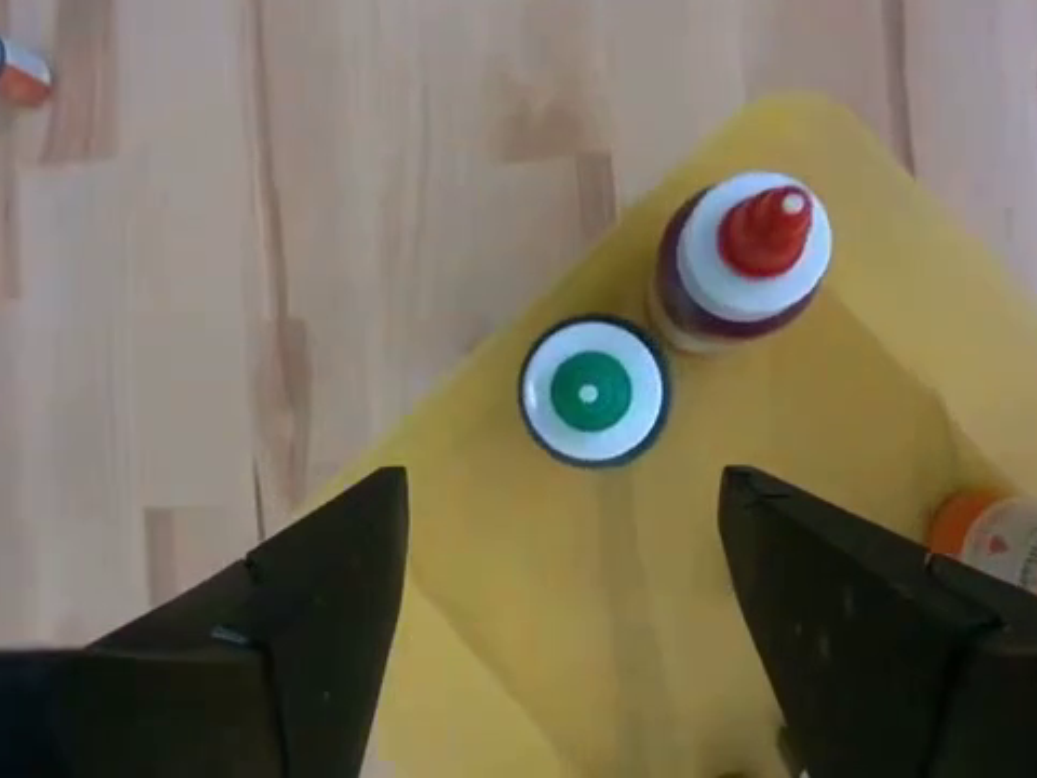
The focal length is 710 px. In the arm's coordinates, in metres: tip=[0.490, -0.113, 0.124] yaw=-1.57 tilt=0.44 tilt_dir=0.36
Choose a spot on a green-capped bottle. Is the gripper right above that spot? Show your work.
Green-capped bottle: at (593, 394)
Where the gripper would land: (592, 486)
Offset right in the image ~ 0.000 m
Offset up in the image ~ 0.018 m
Image right, in the arm's axes = (cos(yaw), sin(yaw)) = (cos(-1.57), sin(-1.57)) = (0.001, -1.000)
Image up, in the arm's axes = (-sin(yaw), cos(yaw)) = (1.000, 0.001)
Move = offset right * image right + offset up * image up = 0.000 * (0.001, -1.000) + 0.018 * (1.000, 0.001) = (0.018, 0.000) m
New position = tip + move = (0.490, -0.113) + (0.018, 0.000) = (0.508, -0.113) m
Distance to move = sqrt(0.018**2 + 0.000**2) = 0.018 m
Lined up (within 0.02 m)? 0.018 < 0.02, so yes
